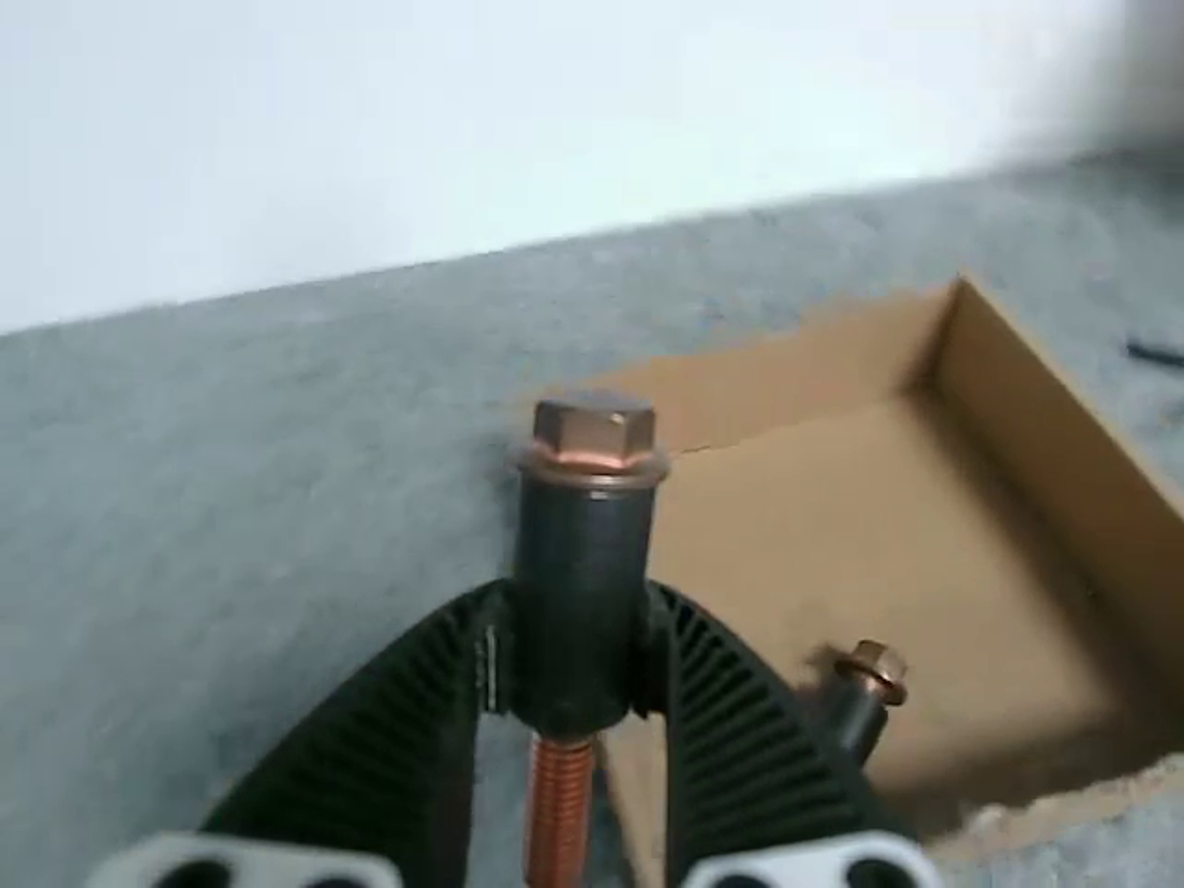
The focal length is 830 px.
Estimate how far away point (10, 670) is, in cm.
28.3
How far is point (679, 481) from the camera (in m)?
0.295
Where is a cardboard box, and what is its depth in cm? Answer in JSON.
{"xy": [894, 480], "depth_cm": 28.4}
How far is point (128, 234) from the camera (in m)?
0.382
